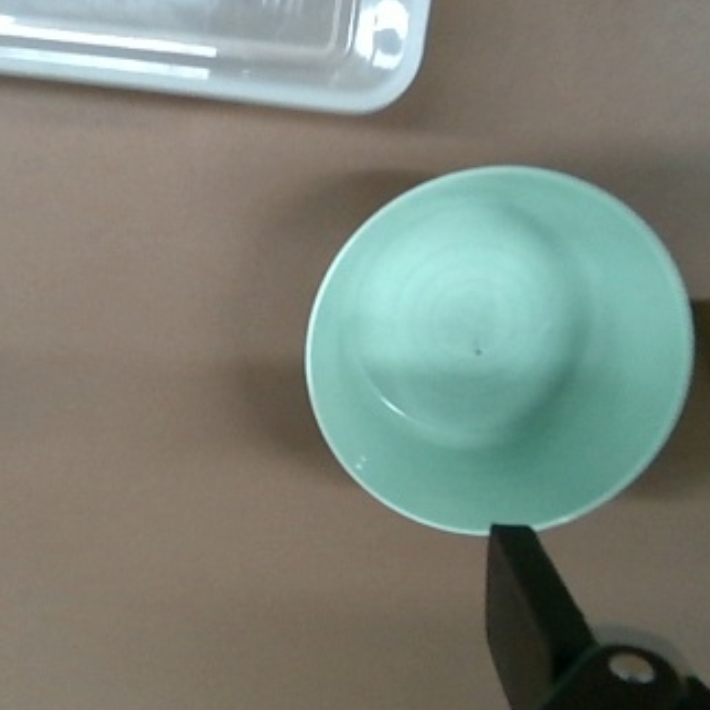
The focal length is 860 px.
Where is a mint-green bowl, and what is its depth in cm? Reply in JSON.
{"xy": [499, 336], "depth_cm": 30.8}
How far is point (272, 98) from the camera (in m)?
0.201
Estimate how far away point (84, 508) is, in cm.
32.1
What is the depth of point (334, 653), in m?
0.332
